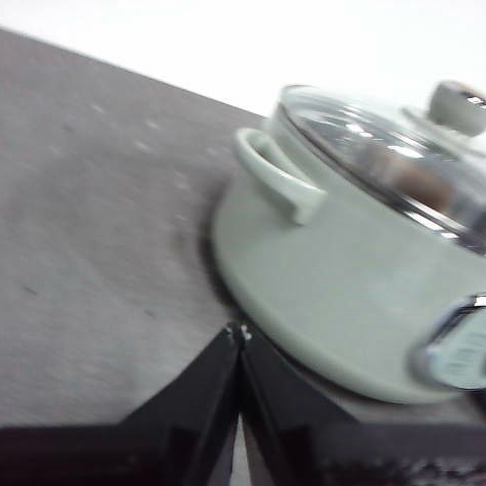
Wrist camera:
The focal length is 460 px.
Distance from the claw tips to the steamer at x=352, y=263 is estimated at 14.2 cm.
